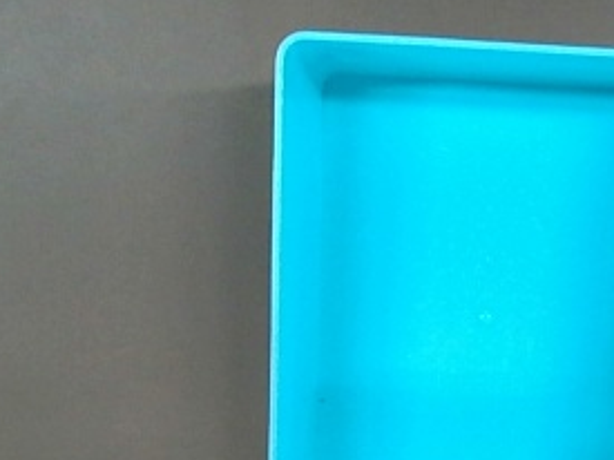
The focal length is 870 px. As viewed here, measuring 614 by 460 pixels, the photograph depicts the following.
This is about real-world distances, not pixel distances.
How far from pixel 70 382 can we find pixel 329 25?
282mm

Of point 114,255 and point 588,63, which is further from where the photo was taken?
point 114,255

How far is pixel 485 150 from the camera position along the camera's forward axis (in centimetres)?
52.8

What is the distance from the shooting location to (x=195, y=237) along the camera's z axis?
56.4 cm

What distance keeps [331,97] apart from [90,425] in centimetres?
26.6

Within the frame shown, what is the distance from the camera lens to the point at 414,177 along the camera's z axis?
537 mm

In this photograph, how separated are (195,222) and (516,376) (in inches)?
8.87

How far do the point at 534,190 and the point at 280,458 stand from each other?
222 mm

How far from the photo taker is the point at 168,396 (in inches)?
22.63

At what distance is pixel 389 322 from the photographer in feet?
1.791

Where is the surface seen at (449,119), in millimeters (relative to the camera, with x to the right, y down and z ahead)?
(88, -67, 530)

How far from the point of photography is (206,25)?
0.552 m

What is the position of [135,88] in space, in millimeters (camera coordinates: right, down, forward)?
(-102, -84, 562)

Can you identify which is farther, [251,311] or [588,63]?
[251,311]

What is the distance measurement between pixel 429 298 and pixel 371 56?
15.5cm

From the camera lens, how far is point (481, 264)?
1.752ft

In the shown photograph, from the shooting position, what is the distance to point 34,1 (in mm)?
567

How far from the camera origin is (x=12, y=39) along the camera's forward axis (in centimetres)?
57.1

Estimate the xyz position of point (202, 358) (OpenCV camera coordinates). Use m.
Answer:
(-0.067, 0.084, 0.569)

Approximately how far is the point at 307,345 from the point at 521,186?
16.3 centimetres
